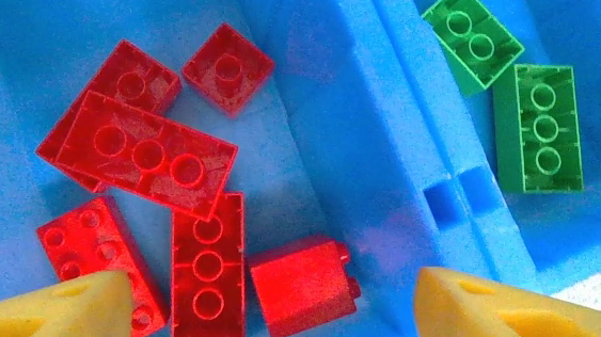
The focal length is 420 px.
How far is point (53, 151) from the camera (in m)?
0.182
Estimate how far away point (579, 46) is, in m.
0.211
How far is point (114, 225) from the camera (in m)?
0.182
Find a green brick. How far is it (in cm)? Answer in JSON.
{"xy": [478, 47], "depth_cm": 21.1}
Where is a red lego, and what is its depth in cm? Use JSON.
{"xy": [230, 68], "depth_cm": 19.8}
